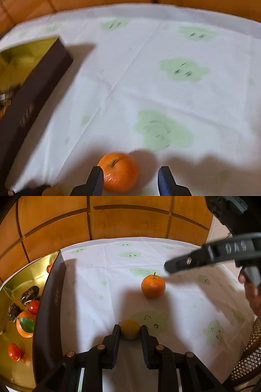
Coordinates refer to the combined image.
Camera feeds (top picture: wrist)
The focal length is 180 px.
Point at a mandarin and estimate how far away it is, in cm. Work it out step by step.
Position in the image: (119, 176)
Opposite edges: (114, 152), (125, 193)
Apparent size = √((125 - 114)² + (193 - 152)²) = 42 px
True size ≈ 3.8 cm
Distance = focal length · true size / apparent size = 180 · 3.8 / 42 = 16.3 cm
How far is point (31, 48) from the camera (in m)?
0.31
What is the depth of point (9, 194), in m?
0.15
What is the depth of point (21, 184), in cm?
19.8
